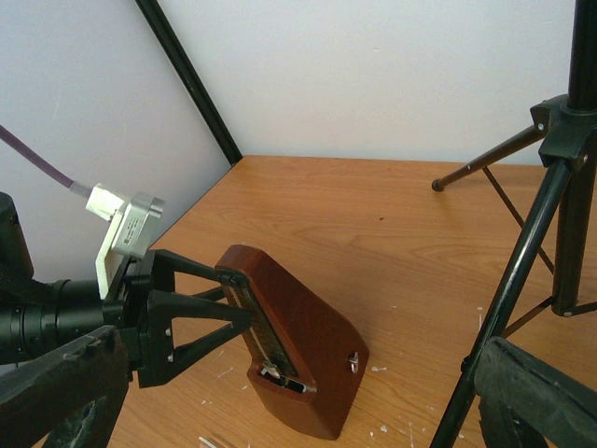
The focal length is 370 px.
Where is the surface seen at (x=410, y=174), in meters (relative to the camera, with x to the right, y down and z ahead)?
(0.187, -0.080, 0.606)

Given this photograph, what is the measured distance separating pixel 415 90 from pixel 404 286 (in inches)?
11.58

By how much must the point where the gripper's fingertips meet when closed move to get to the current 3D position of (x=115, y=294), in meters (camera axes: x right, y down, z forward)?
(-0.127, 0.017, 0.154)

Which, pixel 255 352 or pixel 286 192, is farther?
pixel 286 192

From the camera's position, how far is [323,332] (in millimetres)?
333

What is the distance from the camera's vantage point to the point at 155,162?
2.662 feet

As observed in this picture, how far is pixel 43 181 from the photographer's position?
2.157ft

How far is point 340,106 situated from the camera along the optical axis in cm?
64.8

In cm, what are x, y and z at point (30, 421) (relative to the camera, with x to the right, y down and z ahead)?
(-4.7, 3.5, 6.3)

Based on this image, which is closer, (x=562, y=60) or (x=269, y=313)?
(x=269, y=313)

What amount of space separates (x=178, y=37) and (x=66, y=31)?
0.207m

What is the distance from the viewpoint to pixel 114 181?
75.0 centimetres

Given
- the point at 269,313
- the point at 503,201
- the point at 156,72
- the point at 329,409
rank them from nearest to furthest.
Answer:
the point at 269,313 < the point at 329,409 < the point at 503,201 < the point at 156,72

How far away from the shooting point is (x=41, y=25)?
2.046ft

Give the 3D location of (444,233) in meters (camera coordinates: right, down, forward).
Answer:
(0.195, 0.015, 0.485)

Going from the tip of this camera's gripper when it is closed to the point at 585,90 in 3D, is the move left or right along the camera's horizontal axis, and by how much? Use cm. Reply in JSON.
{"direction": "right", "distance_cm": 16.2}

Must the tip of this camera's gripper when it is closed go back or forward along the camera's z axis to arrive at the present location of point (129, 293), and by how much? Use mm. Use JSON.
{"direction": "forward", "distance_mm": 165}

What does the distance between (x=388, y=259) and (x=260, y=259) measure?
0.257 meters

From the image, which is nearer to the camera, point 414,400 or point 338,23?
point 414,400

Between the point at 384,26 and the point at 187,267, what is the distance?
1.377 ft

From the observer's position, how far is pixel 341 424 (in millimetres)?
351

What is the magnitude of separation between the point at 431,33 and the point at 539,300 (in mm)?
352

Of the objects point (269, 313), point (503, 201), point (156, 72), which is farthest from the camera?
point (156, 72)

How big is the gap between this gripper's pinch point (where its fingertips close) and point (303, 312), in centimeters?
22.2

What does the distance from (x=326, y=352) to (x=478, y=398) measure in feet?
0.468

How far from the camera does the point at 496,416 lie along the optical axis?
84 millimetres

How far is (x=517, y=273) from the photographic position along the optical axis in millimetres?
225
